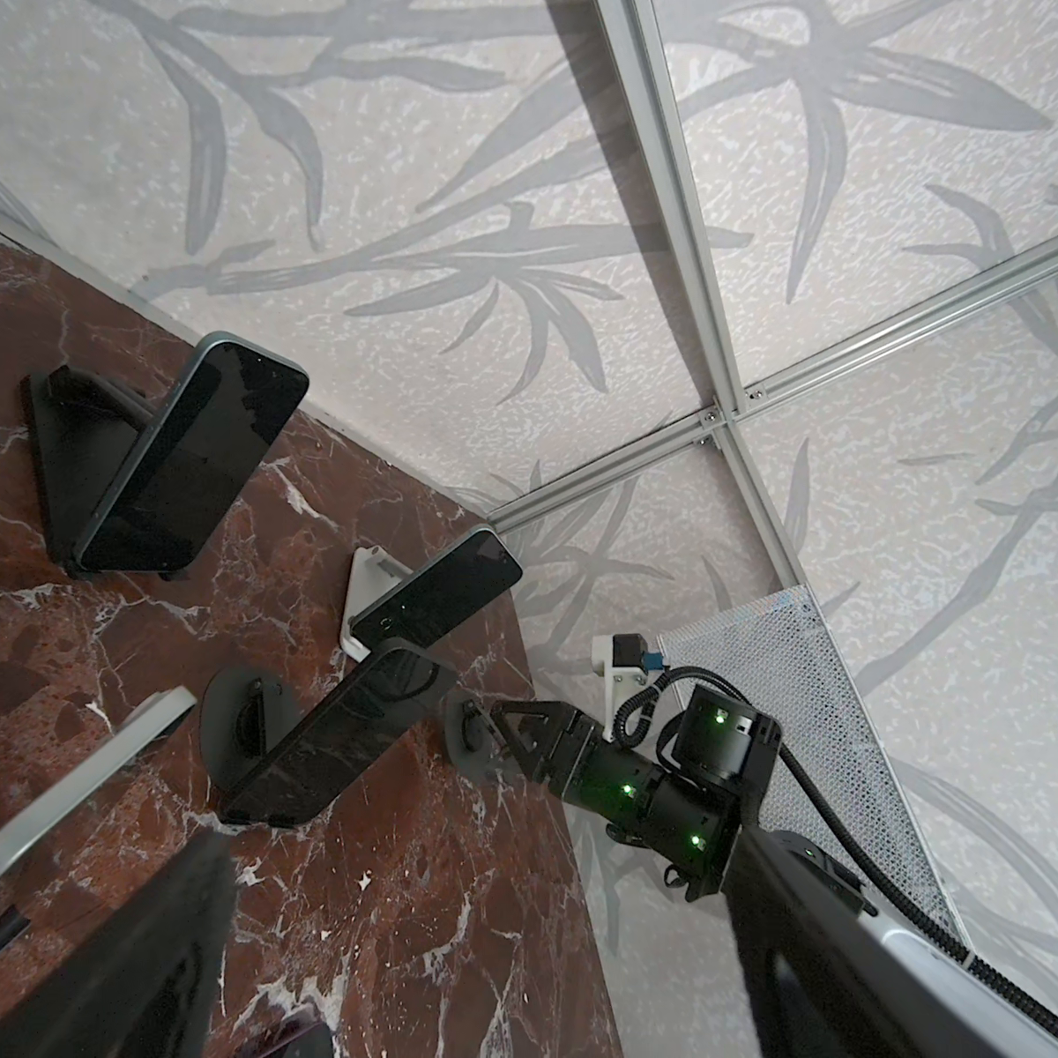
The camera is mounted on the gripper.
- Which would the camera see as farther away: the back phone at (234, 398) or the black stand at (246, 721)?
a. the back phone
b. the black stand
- b. the black stand
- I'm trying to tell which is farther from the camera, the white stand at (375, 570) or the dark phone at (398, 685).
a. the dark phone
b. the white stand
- b. the white stand
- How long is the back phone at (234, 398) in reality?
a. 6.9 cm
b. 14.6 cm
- b. 14.6 cm
